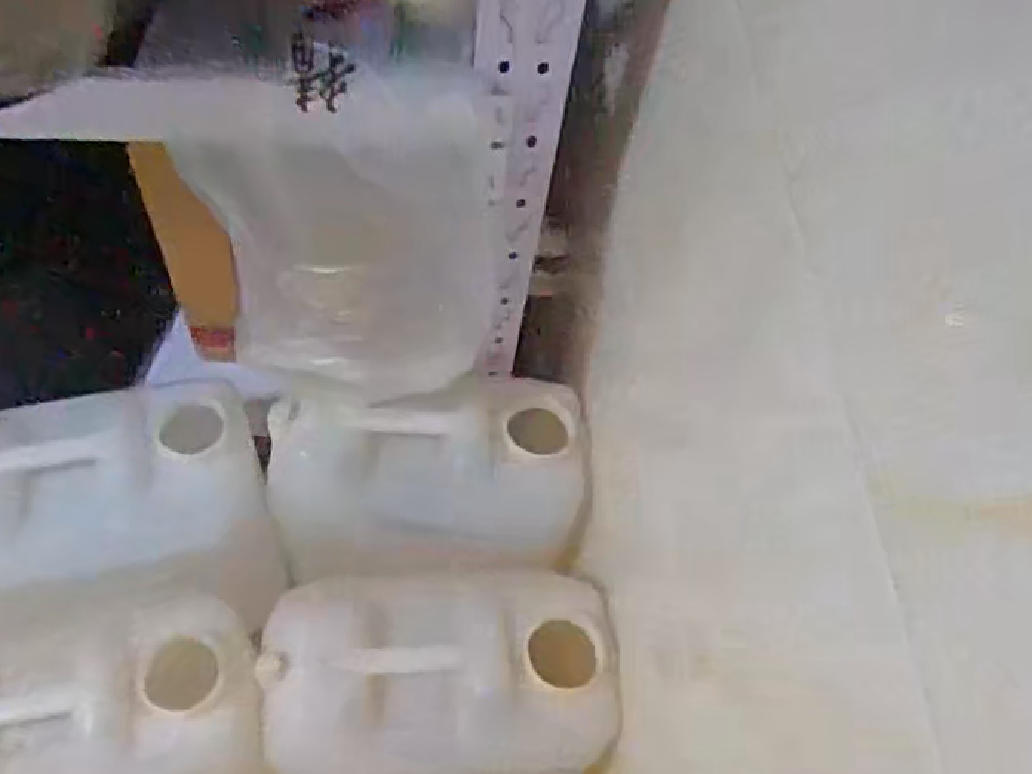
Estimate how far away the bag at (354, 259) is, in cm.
85.8
